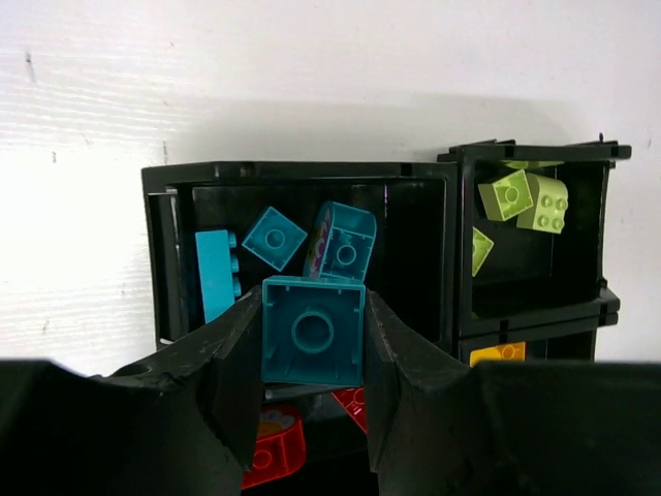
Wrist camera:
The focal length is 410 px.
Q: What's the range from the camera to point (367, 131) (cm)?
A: approx. 30.1 cm
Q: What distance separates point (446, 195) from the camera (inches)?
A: approx. 9.4 in
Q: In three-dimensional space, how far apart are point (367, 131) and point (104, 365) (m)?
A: approx. 0.245 m
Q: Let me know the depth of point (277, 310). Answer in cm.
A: approx. 12.9 cm
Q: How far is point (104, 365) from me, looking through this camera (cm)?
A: approx. 26.9 cm
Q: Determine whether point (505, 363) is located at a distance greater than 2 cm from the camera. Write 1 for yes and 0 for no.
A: 1
